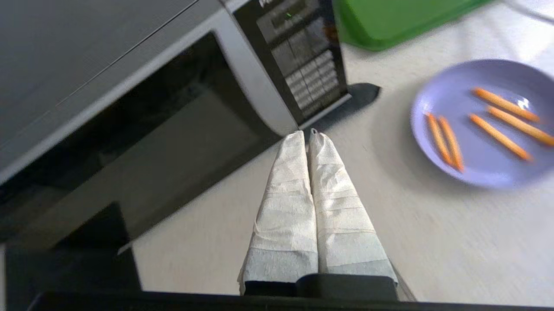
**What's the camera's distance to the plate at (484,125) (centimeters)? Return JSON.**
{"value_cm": 40.1}

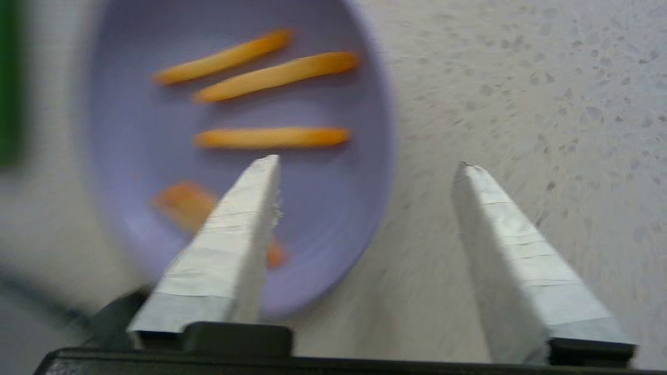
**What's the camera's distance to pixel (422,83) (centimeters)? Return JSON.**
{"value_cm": 15.9}

